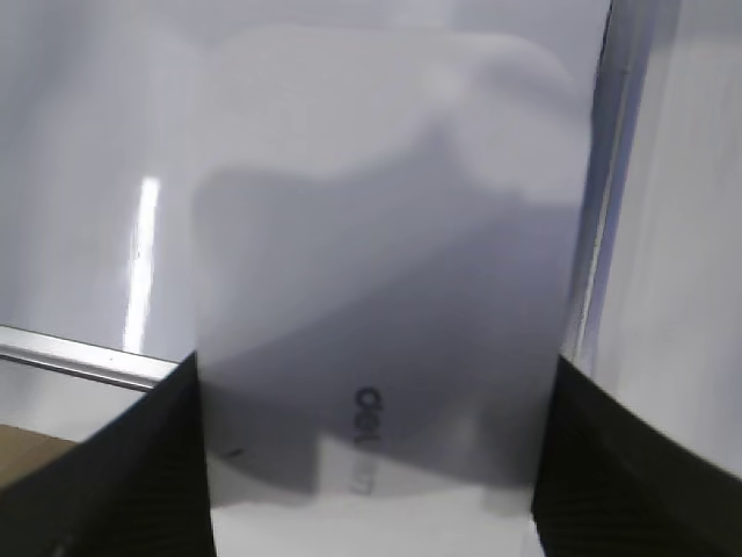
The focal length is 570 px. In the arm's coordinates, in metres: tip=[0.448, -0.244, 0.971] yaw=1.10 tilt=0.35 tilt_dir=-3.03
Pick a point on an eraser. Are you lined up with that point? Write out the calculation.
Eraser: pixel (383, 291)
Spot straight below the gripper: (368, 376)
Gap right in the image ≈ 0.008 m
Gap up in the image ≈ 0.024 m
Image right, in the arm's axes = (cos(yaw), sin(yaw)) = (cos(1.10), sin(1.10)) = (0.454, 0.891)
Image up, in the arm's axes = (-sin(yaw), cos(yaw)) = (-0.891, 0.454)
Move = gap right × image right + gap up × image up = 0.008 × (0.454, 0.891) + 0.024 × (-0.891, 0.454) = (-0.018, 0.018) m
Target = tip + move = (0.448, -0.244) + (-0.018, 0.018) = (0.430, -0.226) m
Distance to move = √((-0.018)² + 0.018²) = 0.025 m
Lined up (within 0.02 m)? 0.025 ≥ 0.02, so no
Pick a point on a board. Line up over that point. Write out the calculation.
Board: pixel (94, 174)
Spot straight below the gripper: (368, 376)
Gap right in the image ≈ -0.180 m
Gap up in the image ≈ 0.045 m
Image right, in the arm's axes = (cos(yaw), sin(yaw)) = (cos(1.10), sin(1.10)) = (0.454, 0.891)
Image up, in the arm's axes = (-sin(yaw), cos(yaw)) = (-0.891, 0.454)
Move = gap right × image right + gap up × image up = -0.180 × (0.454, 0.891) + 0.045 × (-0.891, 0.454) = (-0.122, -0.140) m
Target = tip + move = (0.448, -0.244) + (-0.122, -0.140) = (0.326, -0.384) m
Distance to move = √((-0.122)² + (-0.140)²) = 0.186 m
Lined up before moving (within 0.02 m)? 0.186 ≥ 0.02, so no
